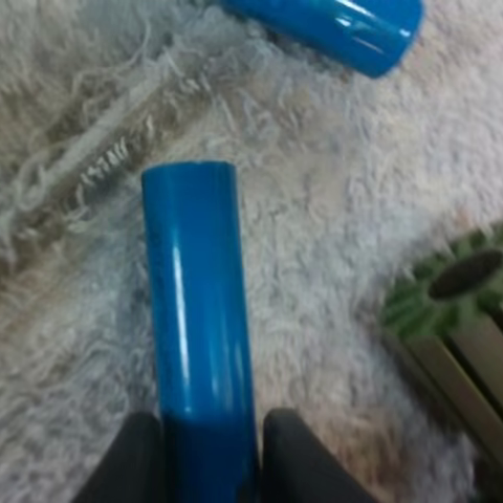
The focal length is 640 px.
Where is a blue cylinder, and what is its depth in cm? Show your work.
Position in the image: (190, 198)
Edges: (155, 337), (247, 329)
Apparent size = sqrt((247 - 155)^2 + (337 - 329)^2) = 92 px
Physical size ≈ 1.5 cm
Depth = focal length * physical size / apparent size = 640 * 1.5 / 92 = 10.4 cm
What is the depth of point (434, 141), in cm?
15.2
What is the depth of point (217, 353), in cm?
9.9
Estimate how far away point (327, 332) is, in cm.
14.4
